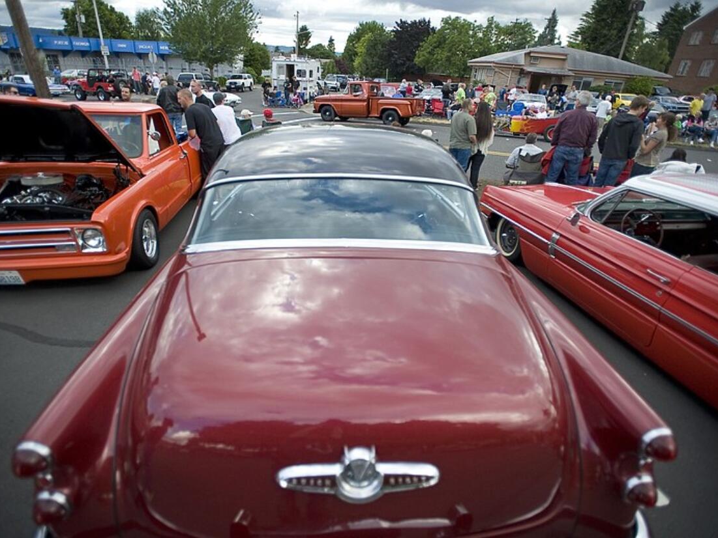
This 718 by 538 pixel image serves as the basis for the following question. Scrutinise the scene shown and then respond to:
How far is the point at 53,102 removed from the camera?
12.9ft

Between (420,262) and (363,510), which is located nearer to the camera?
(363,510)

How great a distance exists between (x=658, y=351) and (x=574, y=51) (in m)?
45.1

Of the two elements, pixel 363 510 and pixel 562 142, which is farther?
pixel 562 142

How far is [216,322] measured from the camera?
1.59 m

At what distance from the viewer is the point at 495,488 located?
4.32 feet

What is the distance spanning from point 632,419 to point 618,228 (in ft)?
10.8

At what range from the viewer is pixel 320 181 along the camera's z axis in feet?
8.09

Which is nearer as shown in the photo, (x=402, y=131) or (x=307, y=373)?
(x=307, y=373)

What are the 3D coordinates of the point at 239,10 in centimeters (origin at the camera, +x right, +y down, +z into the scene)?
(-1073, -2316, 3626)

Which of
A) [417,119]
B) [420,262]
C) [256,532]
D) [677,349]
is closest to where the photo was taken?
[256,532]

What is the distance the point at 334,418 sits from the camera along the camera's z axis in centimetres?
125

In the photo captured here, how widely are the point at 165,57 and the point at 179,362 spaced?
7027 centimetres

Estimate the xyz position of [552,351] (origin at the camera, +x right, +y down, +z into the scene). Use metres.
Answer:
(0.78, 0.33, 1.66)

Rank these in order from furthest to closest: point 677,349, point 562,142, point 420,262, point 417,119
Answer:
point 417,119 → point 562,142 → point 677,349 → point 420,262

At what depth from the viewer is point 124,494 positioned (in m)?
1.30

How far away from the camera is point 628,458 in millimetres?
1431

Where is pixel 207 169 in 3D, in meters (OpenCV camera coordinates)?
(-2.66, -1.76, 7.12)

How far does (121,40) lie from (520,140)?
192 ft

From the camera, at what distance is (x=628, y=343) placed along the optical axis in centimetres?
366

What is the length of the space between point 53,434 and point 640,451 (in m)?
1.97

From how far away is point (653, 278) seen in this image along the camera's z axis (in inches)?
128

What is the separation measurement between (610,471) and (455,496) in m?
0.58
